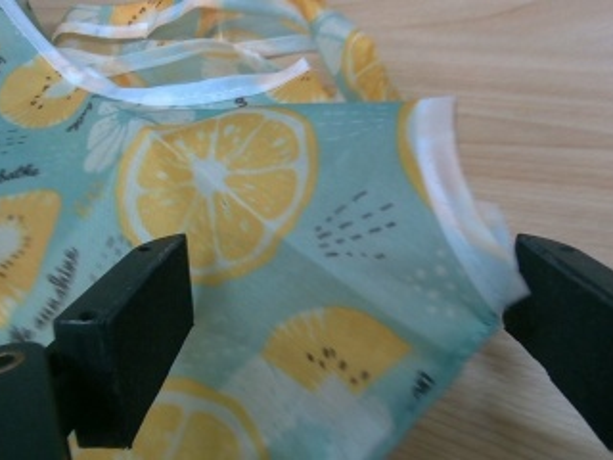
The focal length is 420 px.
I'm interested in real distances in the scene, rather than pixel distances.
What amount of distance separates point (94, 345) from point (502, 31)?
0.575 feet

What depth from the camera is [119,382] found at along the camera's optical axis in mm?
67

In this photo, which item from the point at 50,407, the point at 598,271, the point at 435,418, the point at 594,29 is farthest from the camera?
the point at 594,29

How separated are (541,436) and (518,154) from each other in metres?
0.088

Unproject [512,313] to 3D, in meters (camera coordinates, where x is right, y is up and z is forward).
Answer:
(0.047, -0.019, 0.093)

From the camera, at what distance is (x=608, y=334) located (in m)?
0.066

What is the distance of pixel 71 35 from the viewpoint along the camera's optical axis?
0.206m

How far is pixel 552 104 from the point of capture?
0.145 m

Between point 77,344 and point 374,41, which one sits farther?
point 374,41

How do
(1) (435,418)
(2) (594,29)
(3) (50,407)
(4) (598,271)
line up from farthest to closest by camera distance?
(2) (594,29), (1) (435,418), (4) (598,271), (3) (50,407)

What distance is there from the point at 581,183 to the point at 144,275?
0.133 meters

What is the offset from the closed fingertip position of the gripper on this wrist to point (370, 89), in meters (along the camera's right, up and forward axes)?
(0.014, 0.060, 0.046)

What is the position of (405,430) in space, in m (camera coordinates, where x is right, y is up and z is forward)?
(0.023, -0.047, 0.096)

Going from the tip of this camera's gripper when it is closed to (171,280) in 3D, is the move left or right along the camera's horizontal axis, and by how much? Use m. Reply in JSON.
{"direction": "left", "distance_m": 0.040}

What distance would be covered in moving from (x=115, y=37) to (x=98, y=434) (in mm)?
189

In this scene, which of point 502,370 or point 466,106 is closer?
point 502,370

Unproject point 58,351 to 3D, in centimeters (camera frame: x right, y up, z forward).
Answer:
(-3.8, -1.9, 6.5)

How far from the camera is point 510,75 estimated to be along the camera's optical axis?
0.154 meters

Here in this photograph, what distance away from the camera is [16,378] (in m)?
0.058

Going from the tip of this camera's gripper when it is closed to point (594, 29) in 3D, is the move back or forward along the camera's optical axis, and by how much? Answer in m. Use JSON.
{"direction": "forward", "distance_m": 0.039}

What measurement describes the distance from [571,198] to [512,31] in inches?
2.90

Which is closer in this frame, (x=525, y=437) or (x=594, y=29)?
(x=525, y=437)

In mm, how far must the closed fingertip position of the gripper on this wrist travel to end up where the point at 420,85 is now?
88

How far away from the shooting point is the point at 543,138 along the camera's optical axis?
14.1 centimetres

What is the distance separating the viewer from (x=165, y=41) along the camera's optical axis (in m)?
0.190

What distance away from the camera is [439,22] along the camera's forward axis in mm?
172

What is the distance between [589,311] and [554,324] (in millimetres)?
10
